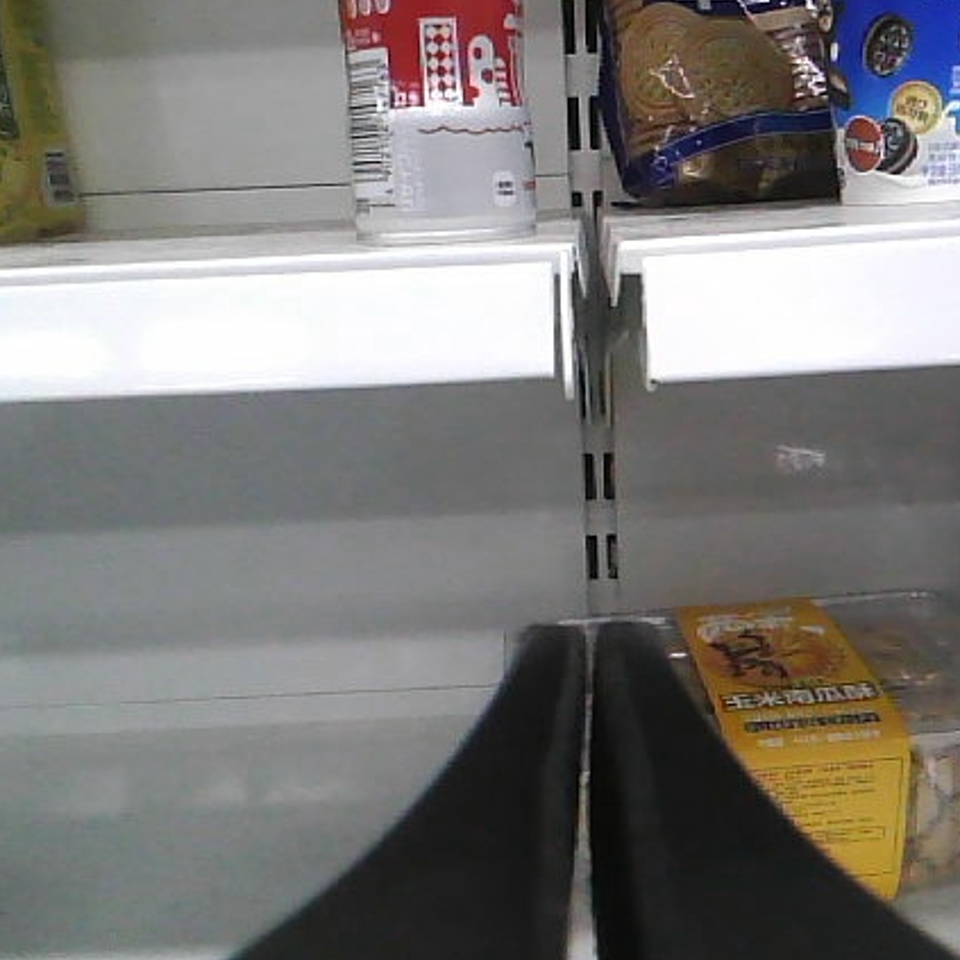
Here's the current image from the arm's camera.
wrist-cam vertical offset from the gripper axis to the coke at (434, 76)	up: 51mm
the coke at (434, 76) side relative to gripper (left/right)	left
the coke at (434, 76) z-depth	311mm
